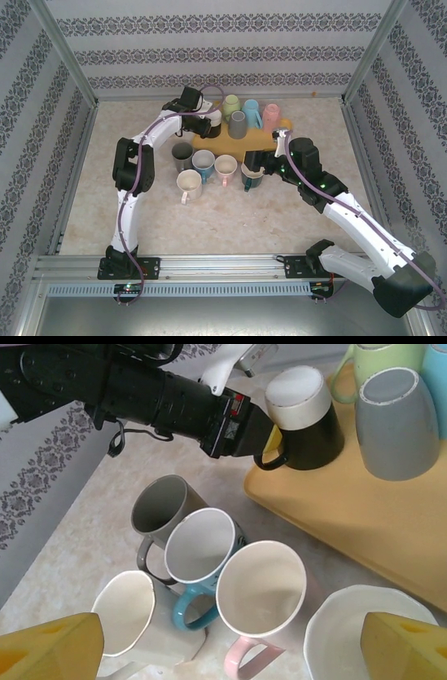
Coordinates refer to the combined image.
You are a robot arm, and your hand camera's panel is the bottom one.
Do the fingers need to come up or go down in the wrist cam's view to aim at the grey mug at (395, 421)? Tell me briefly. Should be up.
Is my end effector aligned on the black mug at (302, 421) inside 1 inch? no
Need to know: does aligning with the grey mug at (395, 421) require a leftward move of the jaws? no
how far r the fingers from the tray at (377, 521)
[inches] Tell me briefly. It's 11.8 inches.
The black mug at (302, 421): how far in front of the fingers, along the direction the hand points? [inches] Tell me briefly. Estimated 11.6 inches.
Which way is the green mug at (385, 344), left or right of the gripper jaws? Tell me briefly. The green mug at (385, 344)? right.
What's the image-vertical offset of the green mug at (385, 344) from the gripper's line in the wrist camera? [inches] Tell me briefly. Around 3.2 inches up, I think.
